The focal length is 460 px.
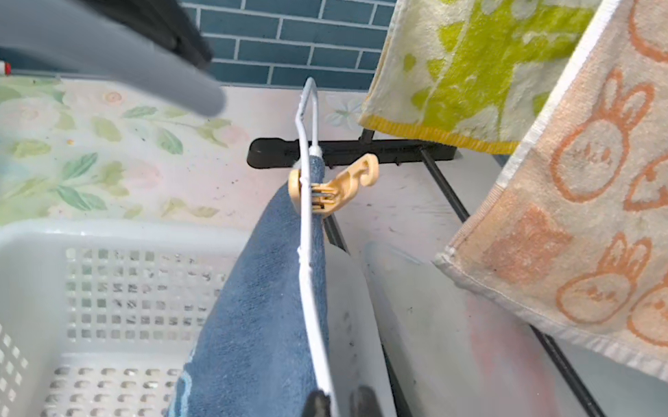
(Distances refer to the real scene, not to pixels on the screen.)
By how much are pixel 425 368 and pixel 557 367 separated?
0.481ft

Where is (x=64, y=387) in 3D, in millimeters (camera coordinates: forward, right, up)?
(360, -199, -121)

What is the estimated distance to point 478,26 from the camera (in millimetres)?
356

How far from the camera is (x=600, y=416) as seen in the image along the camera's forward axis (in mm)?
462

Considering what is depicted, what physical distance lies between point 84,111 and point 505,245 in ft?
1.70

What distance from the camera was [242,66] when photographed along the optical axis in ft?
2.40

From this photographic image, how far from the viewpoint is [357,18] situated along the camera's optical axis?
2.414 ft

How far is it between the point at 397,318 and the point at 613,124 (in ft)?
0.97

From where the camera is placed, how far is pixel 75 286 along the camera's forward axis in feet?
1.15

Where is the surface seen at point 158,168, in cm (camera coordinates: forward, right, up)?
(53.6, -20.4, 4.6)

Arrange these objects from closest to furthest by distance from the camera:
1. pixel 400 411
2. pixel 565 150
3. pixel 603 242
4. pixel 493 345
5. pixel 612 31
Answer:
pixel 612 31
pixel 565 150
pixel 603 242
pixel 400 411
pixel 493 345

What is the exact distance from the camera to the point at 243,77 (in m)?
0.74

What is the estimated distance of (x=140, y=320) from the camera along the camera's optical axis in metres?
0.37

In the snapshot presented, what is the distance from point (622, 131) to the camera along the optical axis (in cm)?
23.4

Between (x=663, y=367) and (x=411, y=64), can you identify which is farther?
(x=411, y=64)

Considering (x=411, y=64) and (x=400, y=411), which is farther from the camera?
(x=400, y=411)

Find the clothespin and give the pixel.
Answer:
(332, 184)

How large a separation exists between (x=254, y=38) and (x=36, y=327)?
496 mm
